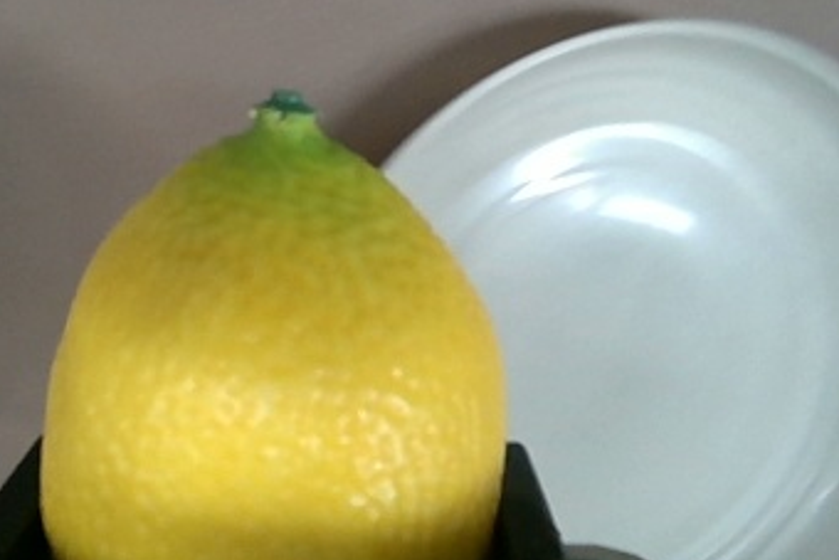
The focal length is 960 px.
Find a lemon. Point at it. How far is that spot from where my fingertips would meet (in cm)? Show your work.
Where the fingertips would meet: at (280, 510), depth ≈ 16.4 cm
Lemon: at (275, 423), depth ≈ 10.7 cm
Ahead = object depth − fingertip depth = 10.7 − 16.4 = -5.7 cm
Right of the fingertips ≈ 0.3 cm
Down from the fingertips ≈ -3.1 cm
Straight-line distance = √(ahead² + right² + down²) = √((-5.7)² + 0.3² + (-3.1)²) = 6.5 cm
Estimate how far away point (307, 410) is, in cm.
10.8
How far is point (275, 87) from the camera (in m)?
0.24
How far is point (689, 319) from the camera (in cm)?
28.2
